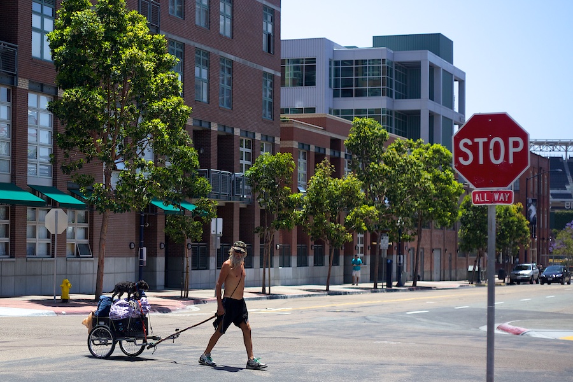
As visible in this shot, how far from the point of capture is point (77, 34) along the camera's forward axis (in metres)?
27.2

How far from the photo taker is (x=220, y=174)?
1640 inches

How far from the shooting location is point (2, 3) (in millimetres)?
30266

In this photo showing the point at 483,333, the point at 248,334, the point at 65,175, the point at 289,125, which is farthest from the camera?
the point at 289,125

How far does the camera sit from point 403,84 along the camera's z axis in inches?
3140

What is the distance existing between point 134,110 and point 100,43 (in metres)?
2.33

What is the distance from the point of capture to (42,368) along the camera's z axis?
11.9 metres

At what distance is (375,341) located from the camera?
58.6 ft

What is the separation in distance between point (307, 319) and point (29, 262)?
11.6 m

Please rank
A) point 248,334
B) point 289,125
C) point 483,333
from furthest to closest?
point 289,125, point 483,333, point 248,334

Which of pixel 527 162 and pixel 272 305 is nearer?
pixel 527 162

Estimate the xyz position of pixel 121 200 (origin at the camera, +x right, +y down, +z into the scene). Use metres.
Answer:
(-5.25, 0.29, 27.62)

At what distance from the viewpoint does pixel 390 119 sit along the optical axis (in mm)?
77500

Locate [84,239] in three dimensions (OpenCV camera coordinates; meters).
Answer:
(-7.84, 1.86, 33.69)

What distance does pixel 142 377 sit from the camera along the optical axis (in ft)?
37.1

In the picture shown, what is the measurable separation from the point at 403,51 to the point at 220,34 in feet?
129

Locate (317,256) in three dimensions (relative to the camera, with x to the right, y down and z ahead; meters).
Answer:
(1.88, 4.01, 52.91)

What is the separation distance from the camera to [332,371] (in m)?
12.7

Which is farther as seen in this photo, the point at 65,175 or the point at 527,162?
the point at 65,175

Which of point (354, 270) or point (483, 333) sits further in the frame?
point (354, 270)

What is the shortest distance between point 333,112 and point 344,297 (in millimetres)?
42636

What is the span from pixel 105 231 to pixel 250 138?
18.3 m

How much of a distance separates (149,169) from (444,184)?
31.2 meters
